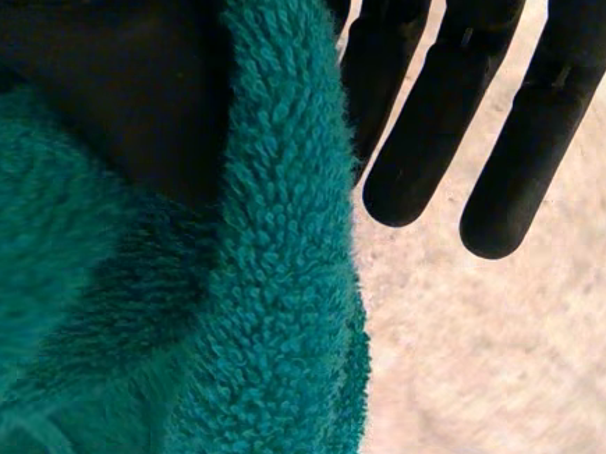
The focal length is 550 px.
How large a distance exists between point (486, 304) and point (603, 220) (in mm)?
140

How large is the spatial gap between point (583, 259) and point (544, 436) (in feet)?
0.590

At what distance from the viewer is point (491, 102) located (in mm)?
575

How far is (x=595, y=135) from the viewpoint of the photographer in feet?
1.759

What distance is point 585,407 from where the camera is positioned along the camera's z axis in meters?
0.518

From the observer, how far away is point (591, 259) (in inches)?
20.78

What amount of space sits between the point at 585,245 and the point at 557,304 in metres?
0.064

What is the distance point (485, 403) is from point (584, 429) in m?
0.095

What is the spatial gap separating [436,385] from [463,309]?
0.084m

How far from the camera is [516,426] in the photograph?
53.9 centimetres

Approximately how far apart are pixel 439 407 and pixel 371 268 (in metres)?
0.164

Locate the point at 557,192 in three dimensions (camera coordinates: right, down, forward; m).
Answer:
(0.258, -0.035, 0.544)

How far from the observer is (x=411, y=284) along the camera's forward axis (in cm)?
58.9

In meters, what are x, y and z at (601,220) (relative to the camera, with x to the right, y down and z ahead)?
(0.294, -0.006, 0.528)

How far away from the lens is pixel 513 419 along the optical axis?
540mm

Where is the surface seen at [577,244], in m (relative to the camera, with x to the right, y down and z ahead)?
(0.273, 0.017, 0.534)

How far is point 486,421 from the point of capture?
0.549 meters

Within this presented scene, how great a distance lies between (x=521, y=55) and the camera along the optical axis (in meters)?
0.568
